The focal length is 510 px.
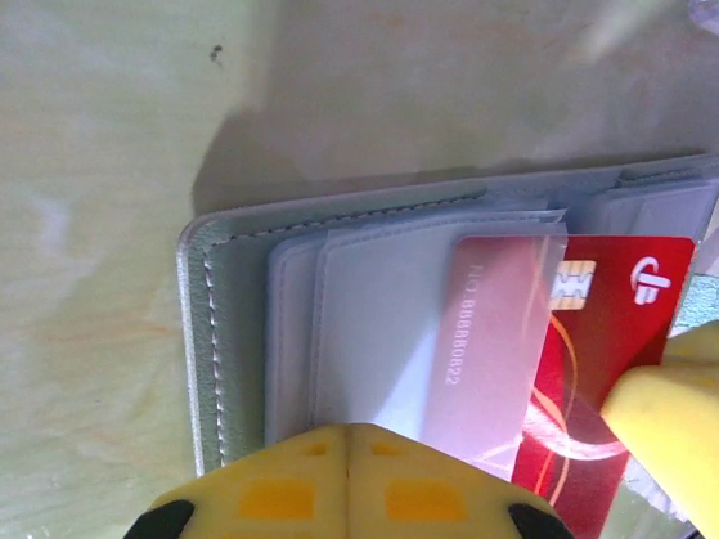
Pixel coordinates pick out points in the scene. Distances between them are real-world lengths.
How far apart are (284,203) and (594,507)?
4.62 inches

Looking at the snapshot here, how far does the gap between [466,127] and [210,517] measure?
0.239 feet

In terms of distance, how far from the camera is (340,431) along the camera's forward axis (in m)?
0.086

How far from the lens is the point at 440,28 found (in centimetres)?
7.8

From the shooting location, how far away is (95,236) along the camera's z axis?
6.2cm

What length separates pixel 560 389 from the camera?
0.114 metres

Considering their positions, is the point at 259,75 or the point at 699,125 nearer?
the point at 259,75

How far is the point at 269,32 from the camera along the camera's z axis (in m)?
0.064

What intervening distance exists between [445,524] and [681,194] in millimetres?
113

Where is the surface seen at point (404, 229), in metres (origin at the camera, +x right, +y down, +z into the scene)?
(0.007, -0.007, 0.083)

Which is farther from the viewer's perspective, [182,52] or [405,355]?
[405,355]

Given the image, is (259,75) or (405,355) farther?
(405,355)

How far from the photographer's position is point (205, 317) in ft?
0.242

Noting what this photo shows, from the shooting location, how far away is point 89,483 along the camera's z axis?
0.250ft

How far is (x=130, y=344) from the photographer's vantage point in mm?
71

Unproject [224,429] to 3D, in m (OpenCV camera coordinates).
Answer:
(-0.022, 0.026, 0.083)

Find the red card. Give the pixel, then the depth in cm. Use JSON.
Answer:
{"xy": [612, 377], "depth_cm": 11.5}
